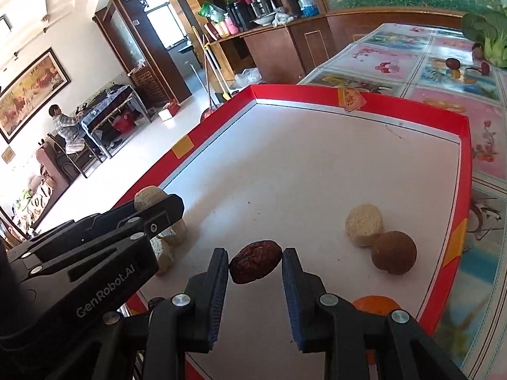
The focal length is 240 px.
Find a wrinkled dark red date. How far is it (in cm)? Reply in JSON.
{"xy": [257, 268], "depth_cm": 11.7}
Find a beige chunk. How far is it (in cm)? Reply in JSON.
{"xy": [363, 222], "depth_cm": 12.9}
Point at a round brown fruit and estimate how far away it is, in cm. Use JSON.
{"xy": [393, 251], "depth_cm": 10.6}
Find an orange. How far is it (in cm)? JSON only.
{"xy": [375, 305], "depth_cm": 8.6}
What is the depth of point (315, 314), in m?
0.07
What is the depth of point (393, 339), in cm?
5.4
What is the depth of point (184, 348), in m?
0.06
